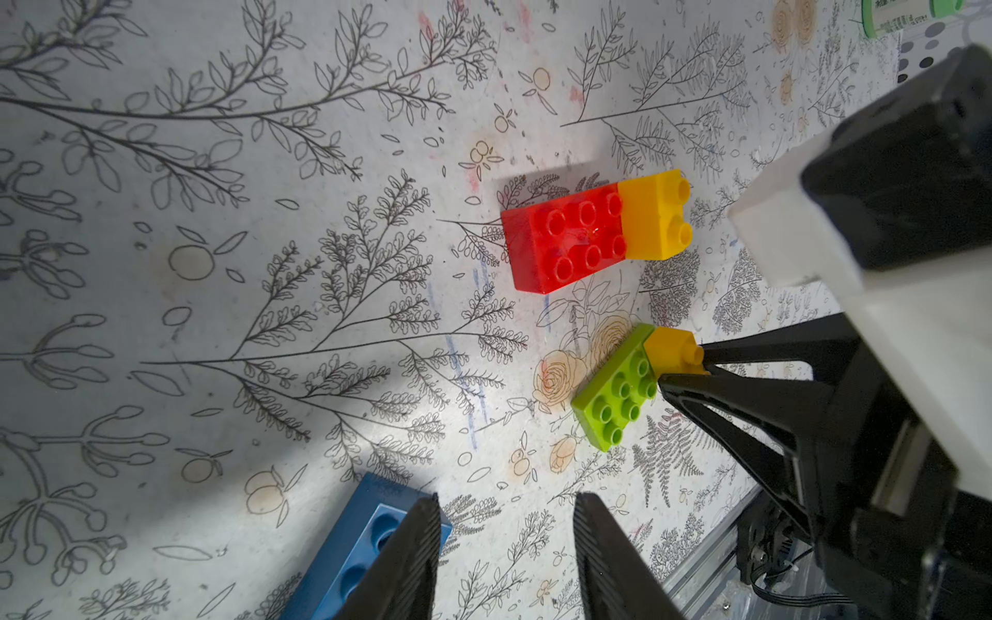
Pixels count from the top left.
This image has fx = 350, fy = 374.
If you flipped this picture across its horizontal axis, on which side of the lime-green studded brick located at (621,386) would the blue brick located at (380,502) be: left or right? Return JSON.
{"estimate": "left"}
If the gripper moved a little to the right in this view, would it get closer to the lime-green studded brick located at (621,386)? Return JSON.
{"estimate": "yes"}
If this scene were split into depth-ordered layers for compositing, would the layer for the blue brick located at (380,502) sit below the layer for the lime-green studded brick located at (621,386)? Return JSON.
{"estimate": "no"}
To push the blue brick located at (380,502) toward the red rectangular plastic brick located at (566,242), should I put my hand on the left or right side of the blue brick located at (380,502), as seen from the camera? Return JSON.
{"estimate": "left"}
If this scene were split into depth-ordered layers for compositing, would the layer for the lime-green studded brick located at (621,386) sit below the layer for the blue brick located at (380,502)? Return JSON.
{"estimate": "yes"}
